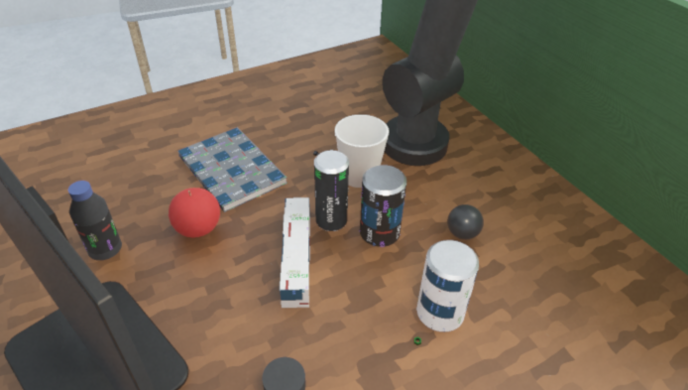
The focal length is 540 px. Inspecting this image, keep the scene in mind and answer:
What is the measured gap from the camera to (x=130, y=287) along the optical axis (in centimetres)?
79.5

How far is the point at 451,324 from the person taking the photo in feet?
2.412

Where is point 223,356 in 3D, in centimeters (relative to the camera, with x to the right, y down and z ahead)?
(-16.1, 21.6, 71.6)

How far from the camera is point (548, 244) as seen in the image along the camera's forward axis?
87.3 centimetres

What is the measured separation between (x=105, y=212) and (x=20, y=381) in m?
0.247

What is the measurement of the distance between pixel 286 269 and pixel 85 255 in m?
0.332

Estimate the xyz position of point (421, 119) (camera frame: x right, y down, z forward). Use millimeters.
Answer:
(139, -135, 964)

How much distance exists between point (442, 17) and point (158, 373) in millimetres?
642

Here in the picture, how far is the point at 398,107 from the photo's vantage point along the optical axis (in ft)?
3.127

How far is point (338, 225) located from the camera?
0.874m

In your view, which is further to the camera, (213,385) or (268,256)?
(268,256)

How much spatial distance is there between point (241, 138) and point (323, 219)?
285 millimetres

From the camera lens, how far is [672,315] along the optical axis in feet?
2.560

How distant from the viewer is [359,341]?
0.737 m

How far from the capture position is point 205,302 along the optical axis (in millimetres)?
778

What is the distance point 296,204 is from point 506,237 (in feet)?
1.126

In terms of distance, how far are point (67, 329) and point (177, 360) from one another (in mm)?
168

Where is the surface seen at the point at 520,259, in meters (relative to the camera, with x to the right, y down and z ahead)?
(0.275, 0.100, 0.849)

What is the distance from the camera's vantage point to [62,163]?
999mm
